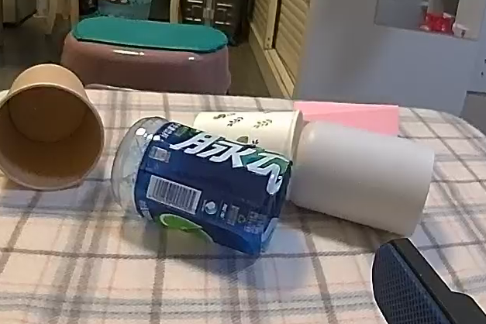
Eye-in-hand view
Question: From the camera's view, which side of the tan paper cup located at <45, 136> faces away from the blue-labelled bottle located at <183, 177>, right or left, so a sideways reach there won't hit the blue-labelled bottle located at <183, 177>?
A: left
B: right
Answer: A: left

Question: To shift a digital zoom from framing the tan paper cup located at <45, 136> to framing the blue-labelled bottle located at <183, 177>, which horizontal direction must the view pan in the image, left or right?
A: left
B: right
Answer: B: right

